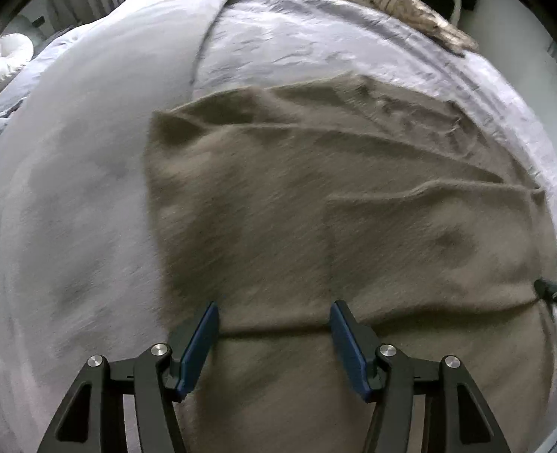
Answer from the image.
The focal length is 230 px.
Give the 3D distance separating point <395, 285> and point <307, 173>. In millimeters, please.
90
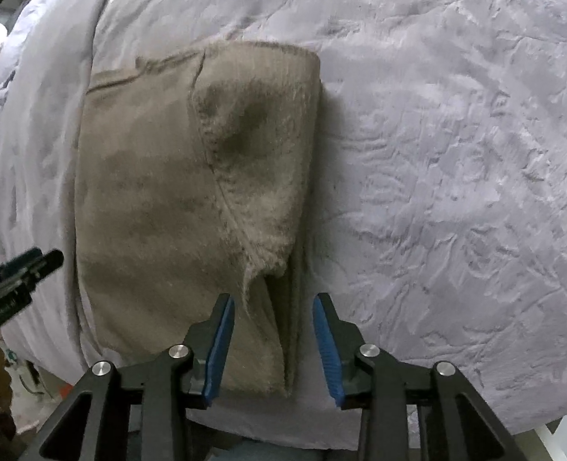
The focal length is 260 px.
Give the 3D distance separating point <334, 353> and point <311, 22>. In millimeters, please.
252
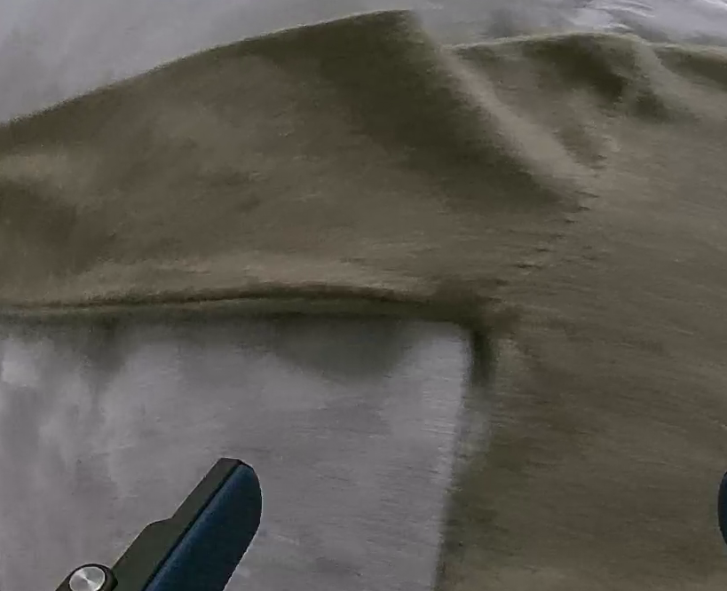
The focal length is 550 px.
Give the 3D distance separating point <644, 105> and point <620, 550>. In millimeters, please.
222
